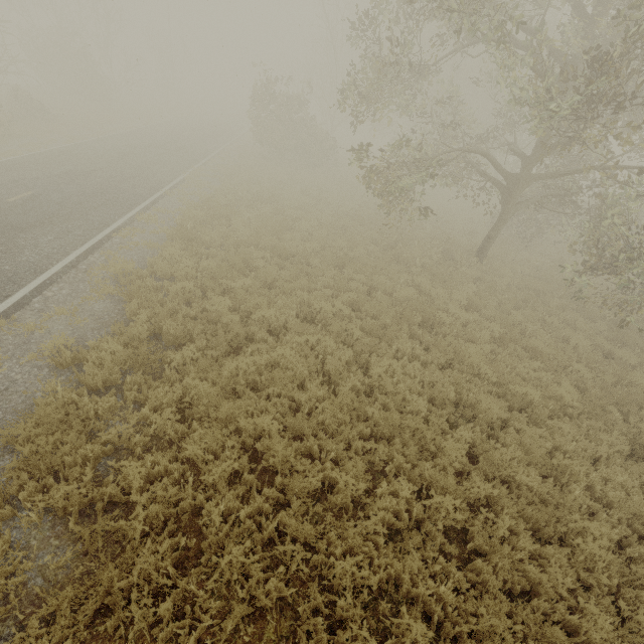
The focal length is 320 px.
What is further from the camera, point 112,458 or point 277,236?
point 277,236

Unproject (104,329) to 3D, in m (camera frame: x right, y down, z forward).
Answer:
(-4.93, 0.17, 7.29)

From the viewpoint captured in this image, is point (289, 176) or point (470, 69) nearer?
point (289, 176)

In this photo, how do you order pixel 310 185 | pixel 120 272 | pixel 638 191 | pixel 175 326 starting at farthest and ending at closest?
pixel 310 185, pixel 638 191, pixel 120 272, pixel 175 326

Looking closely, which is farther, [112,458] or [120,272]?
[120,272]

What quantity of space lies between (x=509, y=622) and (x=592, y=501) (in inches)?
119

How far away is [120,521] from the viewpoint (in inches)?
159

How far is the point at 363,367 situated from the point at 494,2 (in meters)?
12.2

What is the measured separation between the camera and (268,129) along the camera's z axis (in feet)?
75.2

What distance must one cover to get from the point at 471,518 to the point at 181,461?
4.82 meters

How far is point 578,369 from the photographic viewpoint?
876 centimetres

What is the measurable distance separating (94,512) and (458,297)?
10584 mm

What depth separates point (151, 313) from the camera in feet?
24.2

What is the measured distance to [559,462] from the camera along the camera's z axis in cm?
607

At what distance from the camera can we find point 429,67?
1213 cm

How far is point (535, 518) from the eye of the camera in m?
5.27

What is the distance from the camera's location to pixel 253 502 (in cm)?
472

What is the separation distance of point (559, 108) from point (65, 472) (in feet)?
39.2

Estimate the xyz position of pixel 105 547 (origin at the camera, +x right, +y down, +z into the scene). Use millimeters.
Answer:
(-2862, 2982, 4250)

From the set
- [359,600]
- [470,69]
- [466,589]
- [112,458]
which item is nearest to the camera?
[359,600]

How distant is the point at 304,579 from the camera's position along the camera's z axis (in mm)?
4164

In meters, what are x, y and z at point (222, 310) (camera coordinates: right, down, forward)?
(-2.41, -0.28, 7.84)
